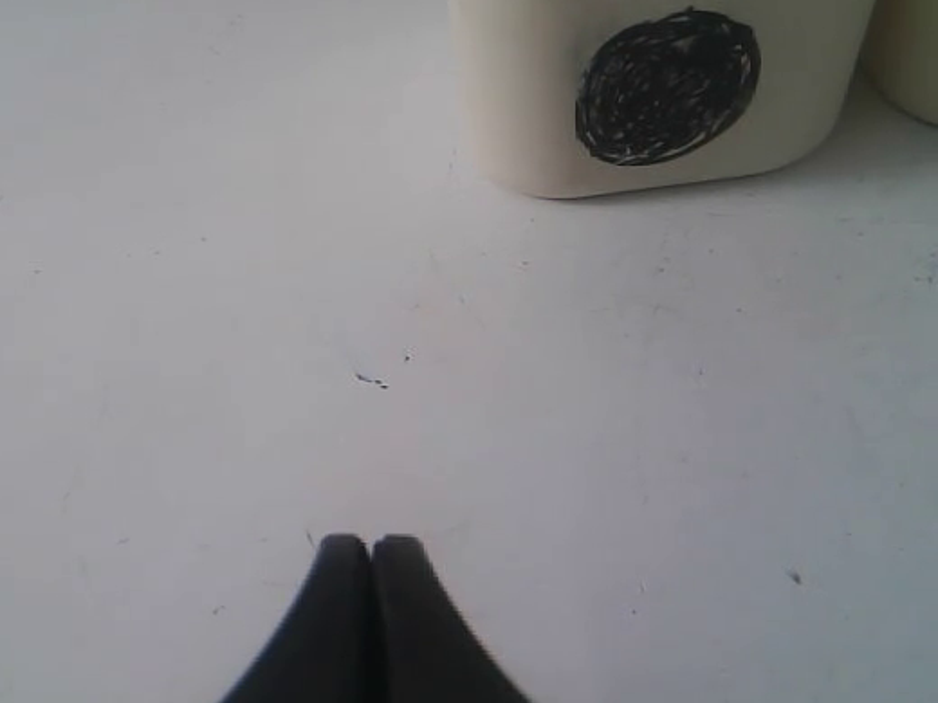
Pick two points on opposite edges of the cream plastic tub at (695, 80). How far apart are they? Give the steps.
Real size ≈ 14.6 cm
Opposite edges: (464, 84), (848, 84)
Size in pixels = 848 - 464 = 384 px
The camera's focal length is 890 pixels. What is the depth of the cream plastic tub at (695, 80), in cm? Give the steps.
Distance = focal length * real size / size in pixels = 890 * 14.6 / 384 = 33.8 cm
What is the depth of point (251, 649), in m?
0.25
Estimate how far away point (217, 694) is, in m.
0.24
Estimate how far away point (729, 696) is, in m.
0.22
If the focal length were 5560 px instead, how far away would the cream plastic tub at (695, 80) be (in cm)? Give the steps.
Distance = focal length * real size / size in pixels = 5560 * 14.6 / 384 = 211.4 cm
